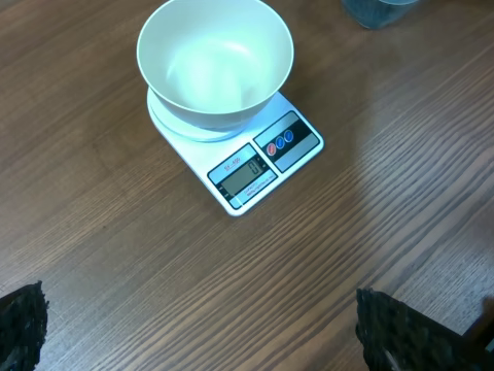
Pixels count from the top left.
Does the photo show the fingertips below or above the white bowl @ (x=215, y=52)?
below
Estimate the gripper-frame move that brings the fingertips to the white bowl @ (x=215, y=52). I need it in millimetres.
9 millimetres right, 39 millimetres up, 385 millimetres forward
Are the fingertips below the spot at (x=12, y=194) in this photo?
yes
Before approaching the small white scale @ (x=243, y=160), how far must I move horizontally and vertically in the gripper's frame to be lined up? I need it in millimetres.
41 millimetres right, 74 millimetres down
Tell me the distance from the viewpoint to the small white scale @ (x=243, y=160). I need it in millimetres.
~396 millimetres
